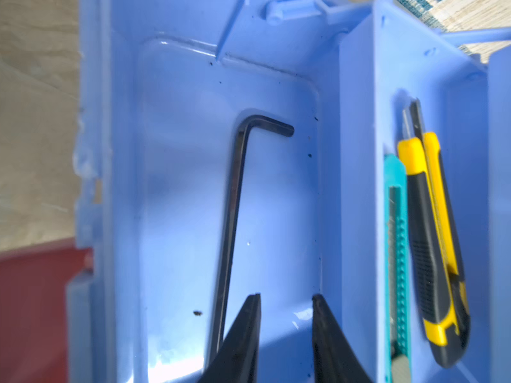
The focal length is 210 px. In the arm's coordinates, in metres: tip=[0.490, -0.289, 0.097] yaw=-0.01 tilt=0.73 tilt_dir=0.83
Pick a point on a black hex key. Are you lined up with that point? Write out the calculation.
Black hex key: at (234, 205)
Going straight down, the gripper lands at: (232, 266)
Offset right in the image ≈ 0.000 m
Offset up in the image ≈ 0.041 m
Image right, in the arm's axes = (cos(yaw), sin(yaw)) = (cos(-0.01), sin(-0.01)) = (1.000, -0.010)
Image up, in the arm's axes = (-sin(yaw), cos(yaw)) = (0.010, 1.000)
Move = offset right × image right + offset up × image up = 0.000 × (1.000, -0.010) + 0.041 × (0.010, 1.000) = (0.000, 0.041) m
Target = tip + move = (0.490, -0.289) + (0.000, 0.041) = (0.490, -0.248) m
Distance to move = √(0.000² + 0.041²) = 0.041 m
Lined up (within 0.02 m)? 0.041 ≥ 0.02, so no
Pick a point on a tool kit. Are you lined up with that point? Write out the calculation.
Tool kit: at (176, 159)
Going straight down, the gripper lands at: (232, 266)
Offset right in the image ≈ -0.038 m
Offset up in the image ≈ 0.069 m
Image right, in the arm's axes = (cos(yaw), sin(yaw)) = (cos(-0.01), sin(-0.01)) = (1.000, -0.010)
Image up, in the arm's axes = (-sin(yaw), cos(yaw)) = (0.010, 1.000)
Move = offset right × image right + offset up × image up = -0.038 × (1.000, -0.010) + 0.069 × (0.010, 1.000) = (-0.037, 0.069) m
Target = tip + move = (0.490, -0.289) + (-0.037, 0.069) = (0.453, -0.220) m
Distance to move = √((-0.037)² + 0.069²) = 0.078 m
Lined up (within 0.02 m)? 0.078 ≥ 0.02, so no
